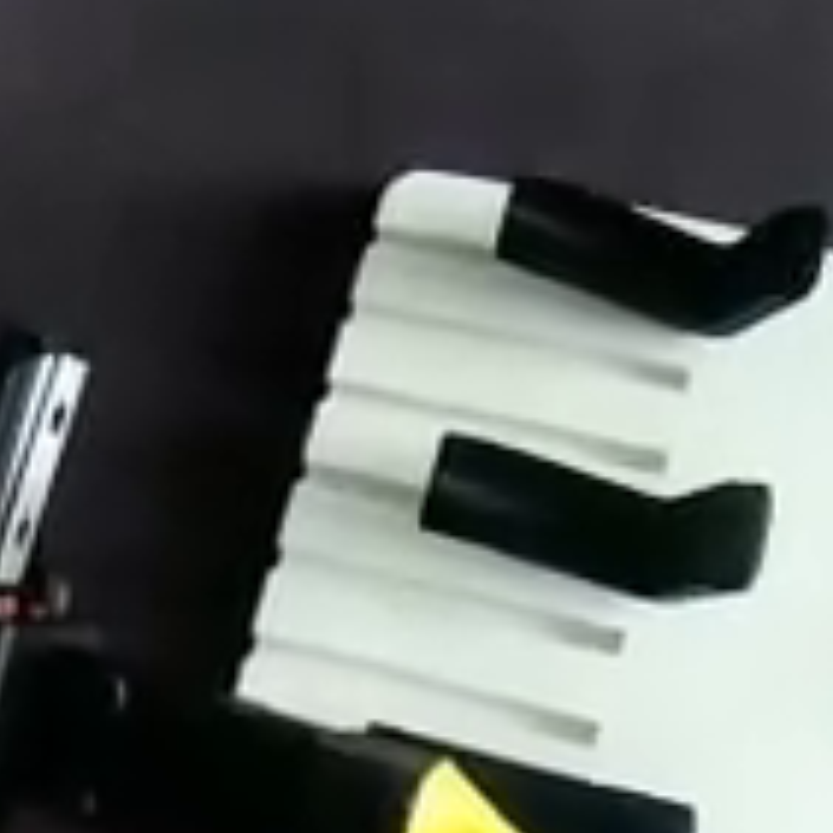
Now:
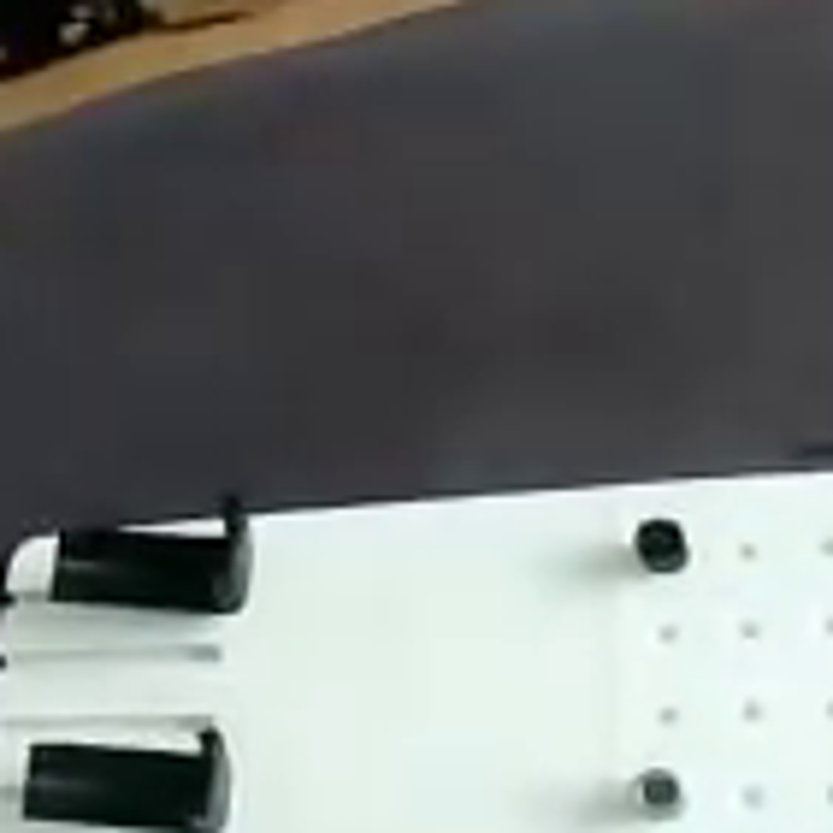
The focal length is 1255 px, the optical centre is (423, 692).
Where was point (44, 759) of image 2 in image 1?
[457, 453]
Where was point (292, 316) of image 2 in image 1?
[793, 24]
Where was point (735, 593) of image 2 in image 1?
out of view
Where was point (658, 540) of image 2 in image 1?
out of view
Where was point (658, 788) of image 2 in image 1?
out of view
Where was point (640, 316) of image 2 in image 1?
out of view
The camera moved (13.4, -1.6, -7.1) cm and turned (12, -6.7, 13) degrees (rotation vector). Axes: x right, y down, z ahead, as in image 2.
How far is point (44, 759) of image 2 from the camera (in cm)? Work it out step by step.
Match in image 1: (457, 453)
Lens distortion: too large to triangulate
Estimated depth ≈ 31.9 cm
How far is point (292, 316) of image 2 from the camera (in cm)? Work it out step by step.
Match in image 1: (793, 24)
Lens distortion: too large to triangulate
Estimated depth ≈ 36.8 cm
